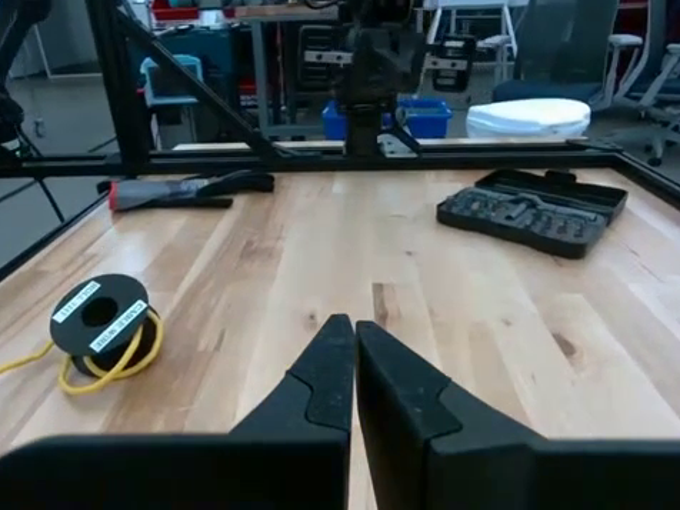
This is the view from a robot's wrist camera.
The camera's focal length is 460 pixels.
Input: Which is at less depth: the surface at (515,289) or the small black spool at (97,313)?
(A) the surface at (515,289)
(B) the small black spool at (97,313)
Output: B
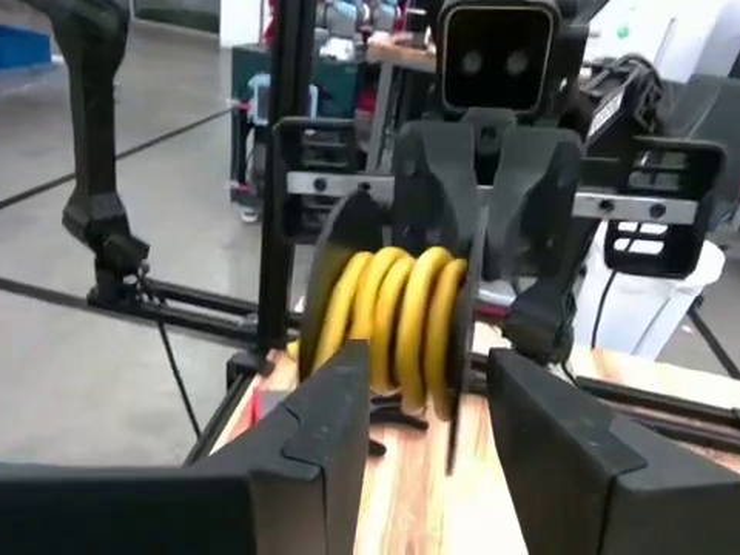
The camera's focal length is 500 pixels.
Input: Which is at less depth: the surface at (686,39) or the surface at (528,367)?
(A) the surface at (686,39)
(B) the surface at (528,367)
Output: B
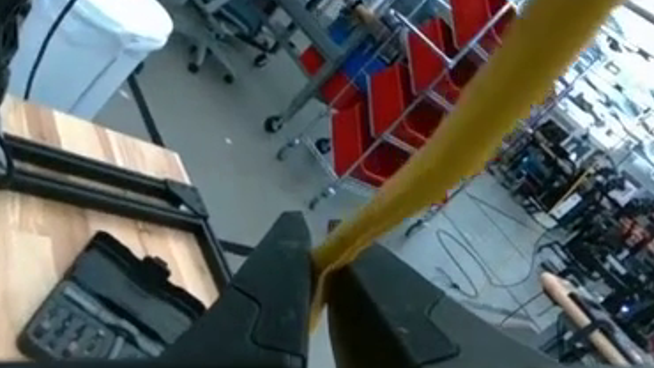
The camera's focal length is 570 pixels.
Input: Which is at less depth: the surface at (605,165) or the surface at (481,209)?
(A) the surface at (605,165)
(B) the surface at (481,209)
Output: A
